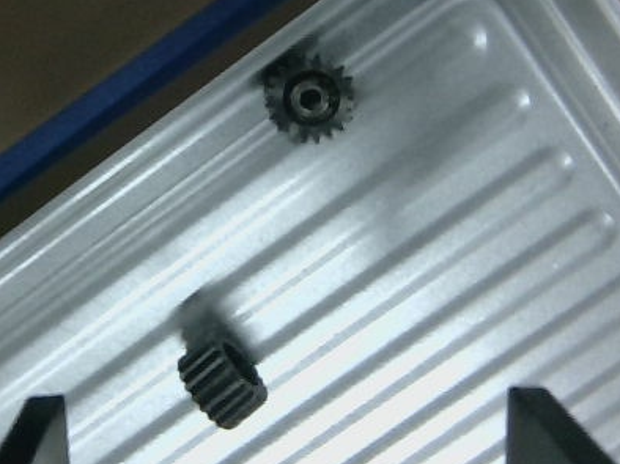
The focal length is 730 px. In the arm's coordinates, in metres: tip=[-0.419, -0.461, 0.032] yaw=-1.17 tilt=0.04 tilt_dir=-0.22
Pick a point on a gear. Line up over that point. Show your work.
Gear: pixel (307, 92)
Where the gripper would land: (271, 360)
Error right in the image ~ 0.010 m
Error up in the image ~ 0.069 m
Image right, in the arm's axes = (cos(yaw), sin(yaw)) = (cos(-1.17), sin(-1.17)) = (0.390, -0.921)
Image up, in the arm's axes = (-sin(yaw), cos(yaw)) = (0.921, 0.390)
Move = error right * image right + error up * image up = 0.010 * (0.390, -0.921) + 0.069 * (0.921, 0.390) = (0.067, 0.018) m
New position = tip + move = (-0.419, -0.461) + (0.067, 0.018) = (-0.352, -0.443) m
Distance to move = sqrt(0.067**2 + 0.018**2) = 0.069 m
Lined up before the move (within 0.02 m)? 0.069 >= 0.02, so no
